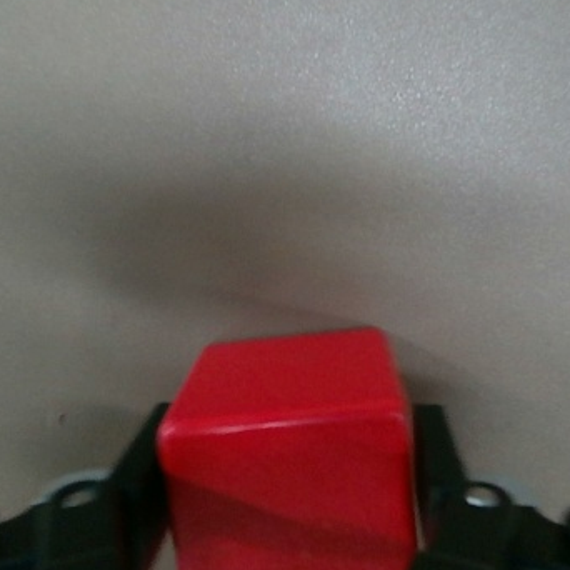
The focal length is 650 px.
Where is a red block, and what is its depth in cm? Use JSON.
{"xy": [285, 437], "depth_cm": 12.4}
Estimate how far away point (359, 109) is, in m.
0.15
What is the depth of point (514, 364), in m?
0.16
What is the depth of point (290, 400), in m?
0.13
